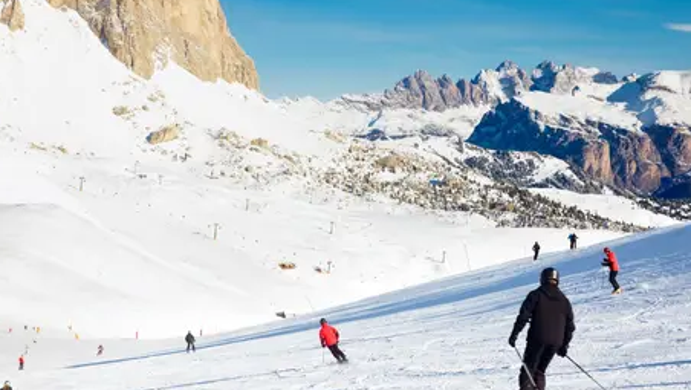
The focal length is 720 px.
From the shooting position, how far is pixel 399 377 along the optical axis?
1730cm

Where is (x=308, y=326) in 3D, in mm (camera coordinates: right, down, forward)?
(-1919, 6595, 36738)

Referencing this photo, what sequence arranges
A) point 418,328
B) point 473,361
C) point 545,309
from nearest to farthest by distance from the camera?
1. point 545,309
2. point 473,361
3. point 418,328

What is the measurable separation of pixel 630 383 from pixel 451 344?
8480mm

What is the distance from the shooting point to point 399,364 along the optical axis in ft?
63.1

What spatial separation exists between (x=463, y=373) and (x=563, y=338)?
5.61 metres

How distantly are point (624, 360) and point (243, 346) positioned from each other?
20218mm

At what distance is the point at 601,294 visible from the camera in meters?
26.8

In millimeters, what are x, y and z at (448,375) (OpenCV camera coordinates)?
(2267, 3998, 16580)

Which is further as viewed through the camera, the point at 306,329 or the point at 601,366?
the point at 306,329

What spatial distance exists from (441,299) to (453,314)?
23.2ft

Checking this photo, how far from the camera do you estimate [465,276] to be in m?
48.9

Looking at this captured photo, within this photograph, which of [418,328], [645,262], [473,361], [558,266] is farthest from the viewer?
[558,266]

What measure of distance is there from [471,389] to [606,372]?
100 inches

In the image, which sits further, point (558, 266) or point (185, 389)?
point (558, 266)

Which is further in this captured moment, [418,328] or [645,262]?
[645,262]

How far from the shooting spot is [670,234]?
4084 cm

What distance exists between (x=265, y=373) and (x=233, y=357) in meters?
6.90

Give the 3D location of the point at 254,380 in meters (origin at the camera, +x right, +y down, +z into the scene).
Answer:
(-2.59, 5.22, 20.61)

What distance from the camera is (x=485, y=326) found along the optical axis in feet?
79.6

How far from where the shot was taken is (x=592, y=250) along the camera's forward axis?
4341 centimetres

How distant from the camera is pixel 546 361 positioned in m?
11.3

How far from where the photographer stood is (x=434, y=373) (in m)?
17.0
